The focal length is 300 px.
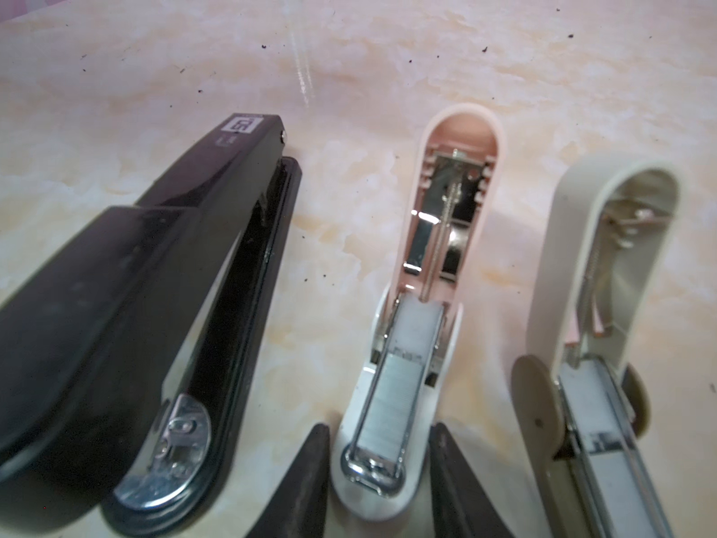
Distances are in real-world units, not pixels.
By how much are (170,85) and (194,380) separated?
223 millimetres

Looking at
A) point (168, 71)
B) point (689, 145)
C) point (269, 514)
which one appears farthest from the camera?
point (168, 71)

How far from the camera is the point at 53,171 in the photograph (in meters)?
0.19

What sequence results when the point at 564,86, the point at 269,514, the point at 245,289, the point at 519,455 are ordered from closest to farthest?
1. the point at 269,514
2. the point at 519,455
3. the point at 245,289
4. the point at 564,86

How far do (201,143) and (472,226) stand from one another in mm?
106

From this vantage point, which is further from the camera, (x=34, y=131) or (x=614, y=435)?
(x=34, y=131)

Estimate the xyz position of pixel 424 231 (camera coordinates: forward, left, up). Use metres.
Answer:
(0.086, -0.019, 0.010)

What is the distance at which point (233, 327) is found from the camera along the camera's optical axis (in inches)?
4.60

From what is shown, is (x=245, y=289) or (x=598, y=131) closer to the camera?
(x=245, y=289)

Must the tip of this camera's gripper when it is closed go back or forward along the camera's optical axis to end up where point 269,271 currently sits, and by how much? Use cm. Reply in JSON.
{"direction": "forward", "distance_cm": 3.9}

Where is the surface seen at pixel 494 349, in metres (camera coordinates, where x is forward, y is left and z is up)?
(0.113, -0.052, -0.029)

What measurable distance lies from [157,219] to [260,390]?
0.06 metres

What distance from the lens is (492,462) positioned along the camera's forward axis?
9.4cm

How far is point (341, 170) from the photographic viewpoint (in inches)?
6.81

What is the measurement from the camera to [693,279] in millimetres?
122

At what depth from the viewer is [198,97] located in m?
0.22

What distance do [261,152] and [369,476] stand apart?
11.8 cm

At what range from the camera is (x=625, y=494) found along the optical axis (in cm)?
7.2

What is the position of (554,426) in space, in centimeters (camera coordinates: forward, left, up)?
(7.9, -5.4, -4.1)

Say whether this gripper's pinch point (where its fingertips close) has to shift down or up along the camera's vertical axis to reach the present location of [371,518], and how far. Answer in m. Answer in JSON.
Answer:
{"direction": "down", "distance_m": 0.018}

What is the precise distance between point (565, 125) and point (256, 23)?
28.4 centimetres

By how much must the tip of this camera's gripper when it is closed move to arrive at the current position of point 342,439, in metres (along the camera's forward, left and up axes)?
(-0.001, 0.010, 0.002)

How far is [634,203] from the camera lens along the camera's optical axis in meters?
0.07

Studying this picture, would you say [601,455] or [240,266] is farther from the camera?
[240,266]

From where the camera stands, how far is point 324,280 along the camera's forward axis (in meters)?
0.14

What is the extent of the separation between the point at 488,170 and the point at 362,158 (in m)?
0.11

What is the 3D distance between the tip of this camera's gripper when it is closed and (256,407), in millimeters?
44
